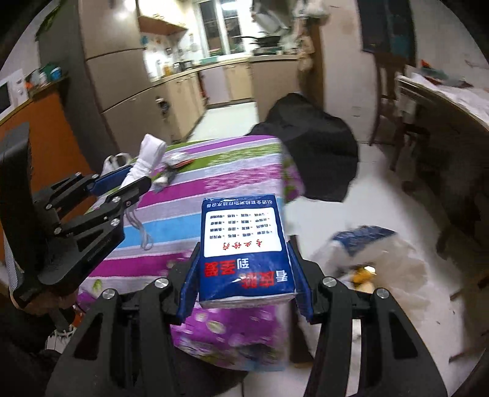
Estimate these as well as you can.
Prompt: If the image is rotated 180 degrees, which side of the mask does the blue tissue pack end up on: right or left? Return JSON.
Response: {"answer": "left"}

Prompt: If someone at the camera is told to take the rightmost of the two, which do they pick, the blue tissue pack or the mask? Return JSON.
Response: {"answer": "the blue tissue pack"}

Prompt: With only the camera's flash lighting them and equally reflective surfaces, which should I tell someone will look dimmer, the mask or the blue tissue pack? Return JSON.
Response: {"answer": "the mask"}

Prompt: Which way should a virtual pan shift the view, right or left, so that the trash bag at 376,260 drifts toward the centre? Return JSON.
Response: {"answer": "right"}

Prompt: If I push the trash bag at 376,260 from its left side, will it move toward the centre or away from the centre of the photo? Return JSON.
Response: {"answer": "away from the centre"}

